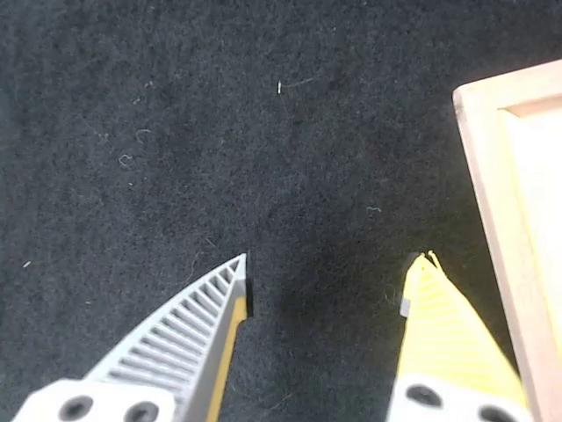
Input: How far is it from the point at 104,341 over to the point at 87,26 in inches? Leave out the unit.
Output: 4.6
Input: How far away from the viewer does the point at 24,236 sit in inches? Leave out the unit.
Output: 6.1
Input: What depth does the camera see the point at 552,59 at in inches? Leave out the unit.
Output: 5.2
Input: Could you work out the distance between the point at 277,317 and the point at 217,15 in inches? Leave out the unit.
Output: 4.4
Input: Could you work out the distance between the point at 24,236 and the point at 552,59 in inches? Leave out the unit.
Output: 7.8
Input: Is the point at 87,26 out past 3 inches from the camera?
Output: Yes.
Input: Let me know the depth of the point at 277,317. I need it in inches. Leave out the unit.
Output: 5.6
